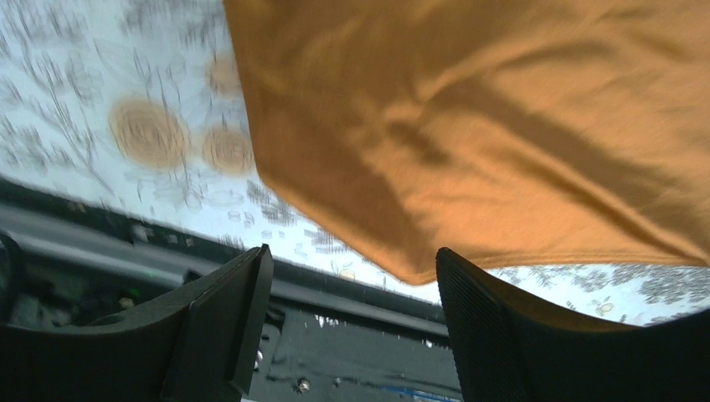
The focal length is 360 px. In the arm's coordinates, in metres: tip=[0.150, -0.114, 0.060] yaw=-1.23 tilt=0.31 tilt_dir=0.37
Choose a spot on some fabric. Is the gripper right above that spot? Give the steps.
Fabric: pixel (481, 127)
Going straight down, the gripper lands at: (353, 188)
Error right in the image ≈ 0.062 m
Error up in the image ≈ 0.034 m
Image right, in the arm's axes = (cos(yaw), sin(yaw)) = (cos(-1.23), sin(-1.23)) = (0.334, -0.942)
Image up, in the arm's axes = (-sin(yaw), cos(yaw)) = (0.942, 0.334)
Move = error right × image right + error up × image up = 0.062 × (0.334, -0.942) + 0.034 × (0.942, 0.334) = (0.053, -0.047) m
Goal = tip + move = (0.150, -0.114) + (0.053, -0.047) = (0.203, -0.161) m
Length of the move = √(0.053² + (-0.047)²) = 0.071 m
Lined up (within 0.02 m)? 0.071 ≥ 0.02, so no
